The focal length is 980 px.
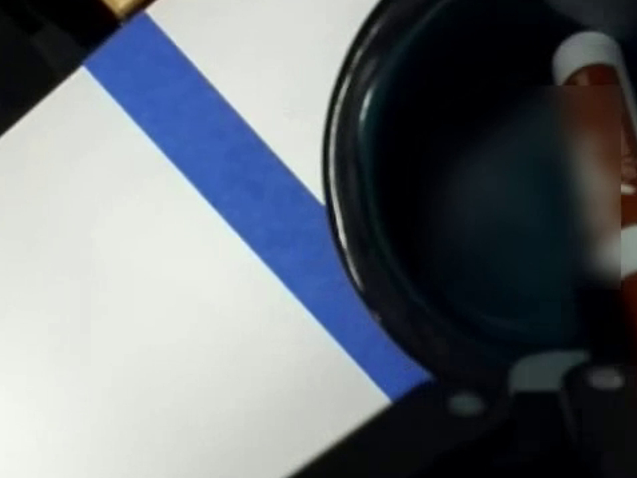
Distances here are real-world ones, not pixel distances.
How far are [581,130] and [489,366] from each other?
0.052 meters

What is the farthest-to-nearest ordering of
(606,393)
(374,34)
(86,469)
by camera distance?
(86,469), (374,34), (606,393)

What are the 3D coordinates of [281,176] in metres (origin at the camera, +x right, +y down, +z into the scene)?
(-0.010, -0.018, 0.287)

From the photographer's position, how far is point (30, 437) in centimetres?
29.2

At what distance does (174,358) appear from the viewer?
0.948 feet

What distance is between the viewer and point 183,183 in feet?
0.956

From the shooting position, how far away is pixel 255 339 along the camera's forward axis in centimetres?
28.7

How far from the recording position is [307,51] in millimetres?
290

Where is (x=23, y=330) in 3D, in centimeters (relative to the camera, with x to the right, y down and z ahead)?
(-8.1, 2.6, 29.4)

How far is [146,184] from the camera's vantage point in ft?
0.959

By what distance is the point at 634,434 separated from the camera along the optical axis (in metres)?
0.107

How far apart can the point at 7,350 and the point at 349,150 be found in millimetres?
145

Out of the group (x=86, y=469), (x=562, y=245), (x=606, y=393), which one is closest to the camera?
(x=606, y=393)

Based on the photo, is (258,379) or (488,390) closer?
(488,390)

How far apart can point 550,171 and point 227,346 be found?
0.343ft

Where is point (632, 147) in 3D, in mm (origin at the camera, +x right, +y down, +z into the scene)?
(61, -18, 183)

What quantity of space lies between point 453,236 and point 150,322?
0.090m

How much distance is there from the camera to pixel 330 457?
0.366ft

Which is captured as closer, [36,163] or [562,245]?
[562,245]

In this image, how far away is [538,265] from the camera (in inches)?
10.61

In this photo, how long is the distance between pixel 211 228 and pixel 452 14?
0.375 feet

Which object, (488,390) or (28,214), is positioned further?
(28,214)

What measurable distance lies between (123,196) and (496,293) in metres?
0.110
